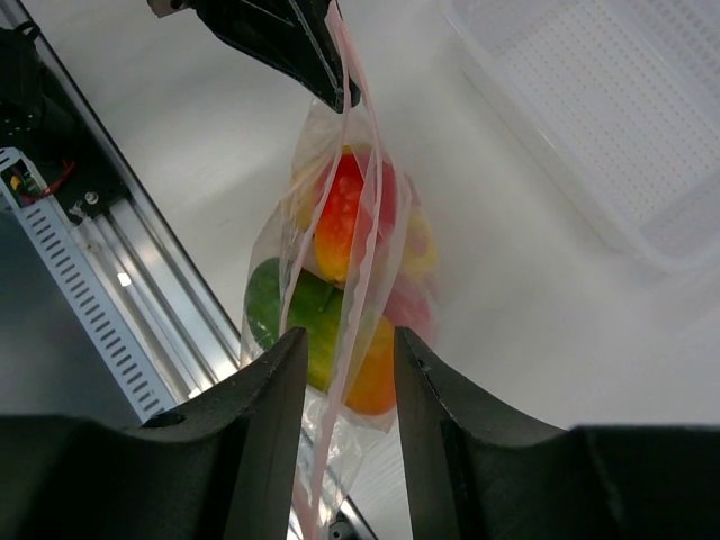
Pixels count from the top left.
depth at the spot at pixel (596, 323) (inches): 18
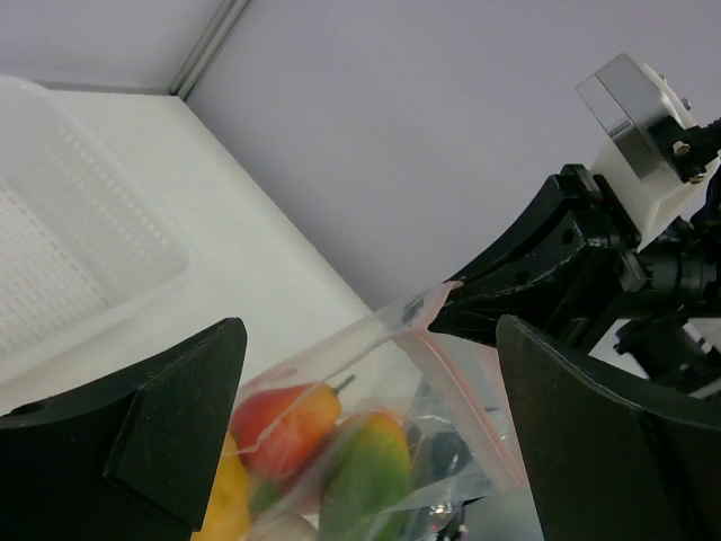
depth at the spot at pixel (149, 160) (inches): 26
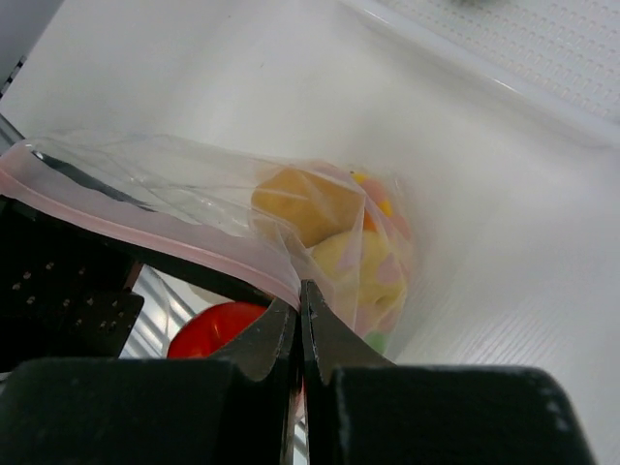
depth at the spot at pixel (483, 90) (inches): 14
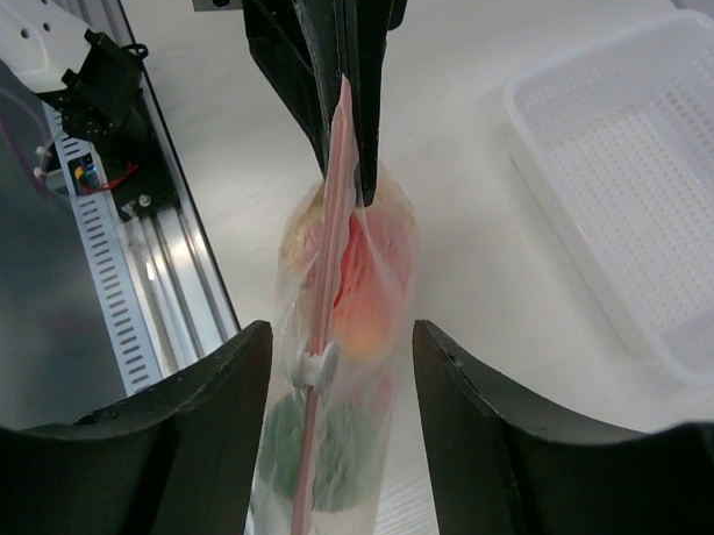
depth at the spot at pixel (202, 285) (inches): 20
